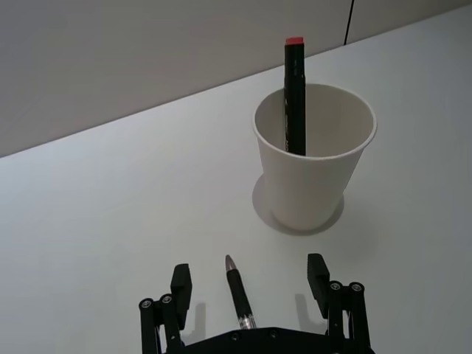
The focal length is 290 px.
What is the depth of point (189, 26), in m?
0.380
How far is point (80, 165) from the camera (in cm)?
35.1
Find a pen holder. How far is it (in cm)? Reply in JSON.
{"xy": [313, 173], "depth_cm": 19.9}
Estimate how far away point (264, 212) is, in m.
0.290
